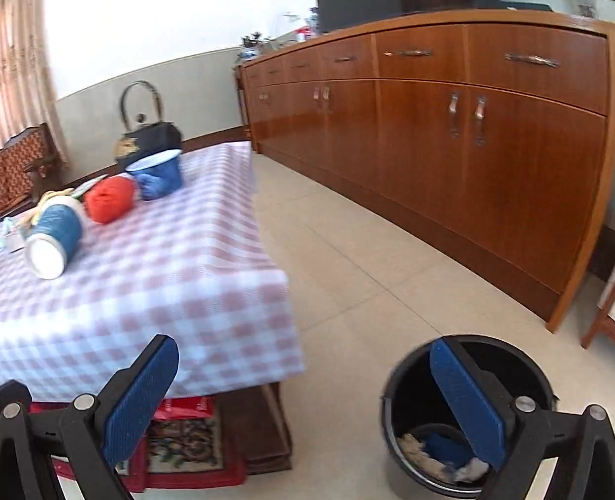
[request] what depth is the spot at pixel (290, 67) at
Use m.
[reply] Estimated at 1.385 m.
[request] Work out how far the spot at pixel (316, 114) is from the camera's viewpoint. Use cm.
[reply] It's roughly 135.8 cm from the lens.
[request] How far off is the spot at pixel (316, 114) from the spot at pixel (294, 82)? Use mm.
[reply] approx 261 mm
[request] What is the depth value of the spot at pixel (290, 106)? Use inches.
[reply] The camera is 61.2 in from the spot at pixel (290, 106).
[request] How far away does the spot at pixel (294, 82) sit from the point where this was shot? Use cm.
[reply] Close to 142.0 cm.
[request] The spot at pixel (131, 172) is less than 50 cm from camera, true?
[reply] Yes.
